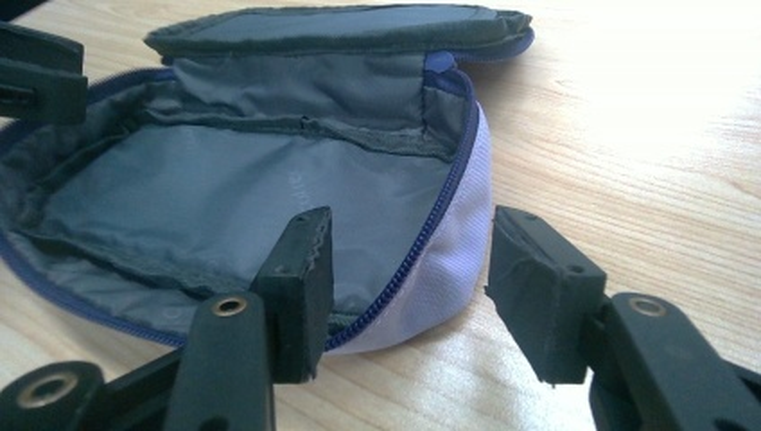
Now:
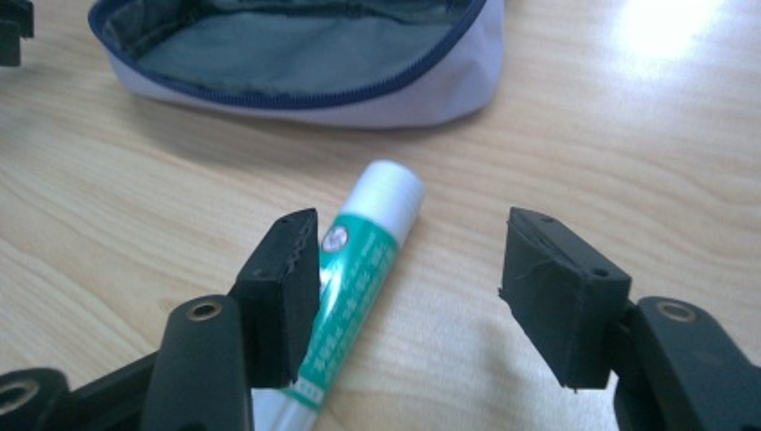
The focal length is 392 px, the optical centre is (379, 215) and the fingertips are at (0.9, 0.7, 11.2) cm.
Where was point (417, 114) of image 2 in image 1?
[373, 339]
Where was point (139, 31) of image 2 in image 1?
[50, 161]
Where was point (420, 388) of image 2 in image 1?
out of view
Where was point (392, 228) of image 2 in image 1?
out of view
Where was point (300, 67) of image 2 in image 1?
[239, 220]
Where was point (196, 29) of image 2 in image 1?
[126, 150]
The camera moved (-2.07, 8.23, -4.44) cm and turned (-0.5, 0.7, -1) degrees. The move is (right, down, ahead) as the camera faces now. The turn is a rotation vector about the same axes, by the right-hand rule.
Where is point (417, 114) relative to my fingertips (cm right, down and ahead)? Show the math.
Same point in image 1: (373, 339)
Lens distortion: small
With the camera's turn undone = (373, 339) rotated by (0.5, -0.7, 1) degrees = (366, 335)
Parallax in y = 335 - 114 = 221 px
Pixels from centre = 335 - 215 = 120 px
Depth = (focal length × move down - pixels from centre × move ahead) / parallax = (392 × 8.23 - 120 × (-4.44)) / 221 = (3226.16 - (-532.8)) / 221 = 3758.96 / 221 = 17.0 cm
Right of the camera = (x - centre x) × depth / focal length = (417 - 379) × 17.0 / 392 = 1.6 cm
Down from the camera = (y - centre y) × depth / focal length = (114 - 215) × 17.0 / 392 = -4.4 cm
From the fingertips = (right, down, depth) - fingertips = (1.6, -4.4, 17.0) - (0.9, 0.7, 11.2) = (0.7, -5.1, 5.8) cm
Would the fingertips close on that exact spot? no
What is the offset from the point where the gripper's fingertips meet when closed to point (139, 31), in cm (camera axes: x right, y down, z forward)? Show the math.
Same point in image 1: (50, 161)
Lens distortion: small
With the camera's turn undone = (50, 161) rotated by (0.5, -0.7, 1) degrees = (42, 151)
Parallax in y = 151 - 31 = 120 px
Pixels from centre = 151 - 215 = -64 px
Depth = (focal length × move down - pixels from centre × move ahead) / parallax = (392 × 8.23 - (-64) × (-4.44)) / 120 = (3226.16 - 284.16) / 120 = 2942 / 120 = 24.5 cm
Right of the camera ≈ -15.2 cm
Down from the camera ≈ -11.7 cm
From the fingertips = (right, down, depth) - fingertips = (-15.2, -11.7, 24.5) - (0.9, 0.7, 11.2) = (-16.1, -12.4, 13.3) cm
Would the fingertips close on that exact spot? no
